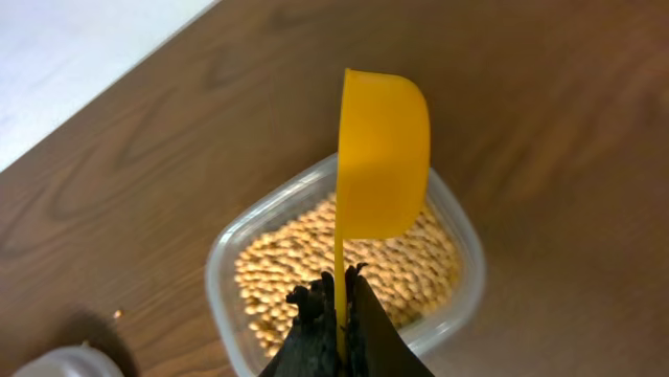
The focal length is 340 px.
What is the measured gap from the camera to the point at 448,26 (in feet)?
0.944

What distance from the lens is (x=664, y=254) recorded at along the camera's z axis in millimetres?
205

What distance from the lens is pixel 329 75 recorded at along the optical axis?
1.029 ft

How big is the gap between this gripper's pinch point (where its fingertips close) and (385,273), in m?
0.121

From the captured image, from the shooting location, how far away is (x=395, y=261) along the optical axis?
20.8 centimetres

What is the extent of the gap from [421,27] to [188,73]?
0.249 metres

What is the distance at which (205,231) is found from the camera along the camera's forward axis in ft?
1.033

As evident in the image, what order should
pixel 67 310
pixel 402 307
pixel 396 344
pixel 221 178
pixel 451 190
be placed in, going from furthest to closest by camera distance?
pixel 67 310, pixel 221 178, pixel 451 190, pixel 402 307, pixel 396 344

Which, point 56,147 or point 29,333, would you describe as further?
point 56,147

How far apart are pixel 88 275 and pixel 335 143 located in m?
0.291

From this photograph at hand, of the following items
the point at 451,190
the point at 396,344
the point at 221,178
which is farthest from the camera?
the point at 221,178

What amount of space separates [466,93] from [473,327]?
0.174 metres

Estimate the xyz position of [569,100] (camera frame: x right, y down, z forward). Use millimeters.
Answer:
(173, -63, 244)

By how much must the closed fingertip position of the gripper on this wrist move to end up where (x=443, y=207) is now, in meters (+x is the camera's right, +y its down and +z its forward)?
(0.061, -0.023, 0.089)

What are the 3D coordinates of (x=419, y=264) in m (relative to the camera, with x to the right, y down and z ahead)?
(0.053, 0.046, 0.202)

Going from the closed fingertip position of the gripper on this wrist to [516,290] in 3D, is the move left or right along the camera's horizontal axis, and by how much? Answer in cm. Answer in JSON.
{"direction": "right", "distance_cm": 12.5}

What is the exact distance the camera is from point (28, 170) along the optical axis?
0.420 meters

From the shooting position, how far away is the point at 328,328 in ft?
0.231

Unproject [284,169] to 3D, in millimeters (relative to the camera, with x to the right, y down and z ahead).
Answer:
(-41, -15, 304)

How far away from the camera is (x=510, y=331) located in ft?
0.726

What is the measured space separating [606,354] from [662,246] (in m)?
0.074

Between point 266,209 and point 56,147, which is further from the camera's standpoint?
point 56,147

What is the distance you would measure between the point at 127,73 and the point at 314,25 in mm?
240

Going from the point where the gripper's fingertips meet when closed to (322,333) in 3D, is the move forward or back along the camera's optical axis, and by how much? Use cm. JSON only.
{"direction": "back", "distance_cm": 2.7}

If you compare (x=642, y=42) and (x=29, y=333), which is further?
(x=29, y=333)

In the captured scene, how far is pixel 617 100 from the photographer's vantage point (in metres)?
0.234

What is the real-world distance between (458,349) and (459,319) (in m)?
0.077
